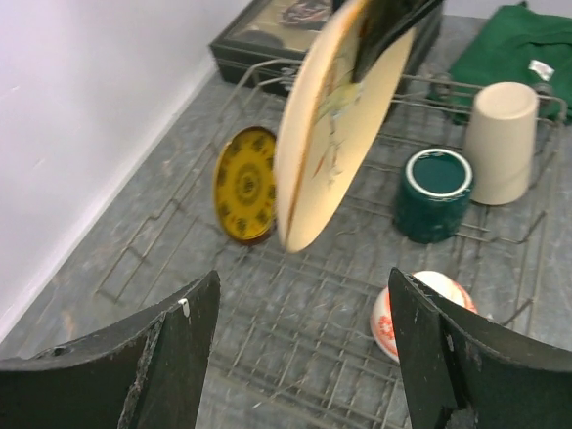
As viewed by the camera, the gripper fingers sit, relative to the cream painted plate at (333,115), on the left.
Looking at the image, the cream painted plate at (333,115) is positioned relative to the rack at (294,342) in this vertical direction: up.
